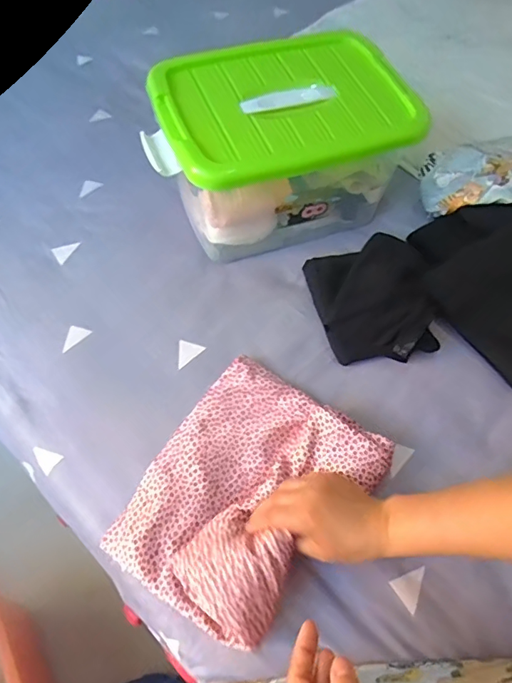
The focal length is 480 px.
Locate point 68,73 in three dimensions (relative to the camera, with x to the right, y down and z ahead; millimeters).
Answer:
(-392, -562, 996)

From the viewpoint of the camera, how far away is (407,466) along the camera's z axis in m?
0.567

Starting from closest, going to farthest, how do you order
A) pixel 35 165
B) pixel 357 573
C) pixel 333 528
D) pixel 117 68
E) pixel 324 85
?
pixel 333 528
pixel 357 573
pixel 324 85
pixel 35 165
pixel 117 68

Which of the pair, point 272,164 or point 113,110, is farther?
point 113,110

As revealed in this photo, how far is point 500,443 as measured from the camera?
56.9 cm

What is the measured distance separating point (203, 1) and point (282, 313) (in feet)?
2.990

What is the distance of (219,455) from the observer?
55.0 cm

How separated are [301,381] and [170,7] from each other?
1011mm

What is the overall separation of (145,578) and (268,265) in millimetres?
443

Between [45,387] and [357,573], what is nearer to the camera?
[357,573]

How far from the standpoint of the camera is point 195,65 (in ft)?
2.089

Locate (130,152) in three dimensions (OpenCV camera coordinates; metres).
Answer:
(-0.220, -0.332, 0.834)

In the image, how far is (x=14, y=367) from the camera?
62.7cm

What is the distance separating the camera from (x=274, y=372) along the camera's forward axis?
0.623 m

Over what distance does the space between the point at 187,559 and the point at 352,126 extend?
54.1cm

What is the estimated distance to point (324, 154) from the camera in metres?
0.591

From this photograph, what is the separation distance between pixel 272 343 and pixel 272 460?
16.2 cm

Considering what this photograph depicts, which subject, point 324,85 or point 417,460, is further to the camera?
point 324,85

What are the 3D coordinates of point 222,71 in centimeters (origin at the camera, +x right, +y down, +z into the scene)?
(-4.4, -36.2, 63.8)

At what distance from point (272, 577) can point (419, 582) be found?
164 mm

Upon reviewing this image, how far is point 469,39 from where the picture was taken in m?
0.988

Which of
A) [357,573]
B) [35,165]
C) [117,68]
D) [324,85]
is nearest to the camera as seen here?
[357,573]

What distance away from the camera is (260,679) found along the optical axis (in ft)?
1.477
